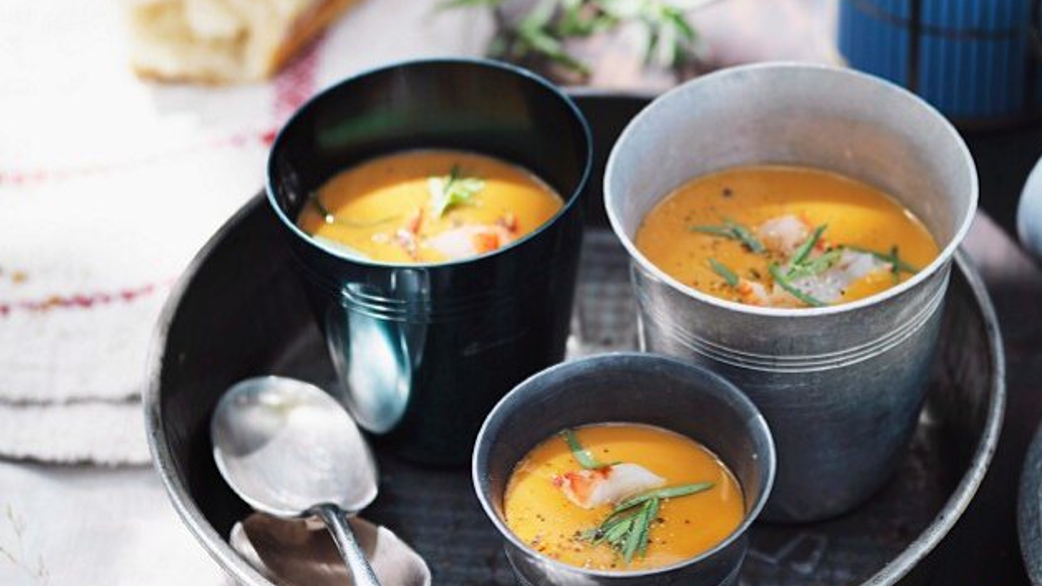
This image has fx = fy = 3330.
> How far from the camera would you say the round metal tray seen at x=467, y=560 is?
approximately 88.7 cm
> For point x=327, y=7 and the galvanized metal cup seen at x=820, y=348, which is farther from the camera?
point x=327, y=7
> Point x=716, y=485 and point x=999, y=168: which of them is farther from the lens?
point x=999, y=168
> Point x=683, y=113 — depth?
approximately 91.3 cm
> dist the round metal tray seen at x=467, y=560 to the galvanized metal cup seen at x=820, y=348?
approximately 11.8 cm
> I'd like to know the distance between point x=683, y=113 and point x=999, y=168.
approximately 13.7 cm
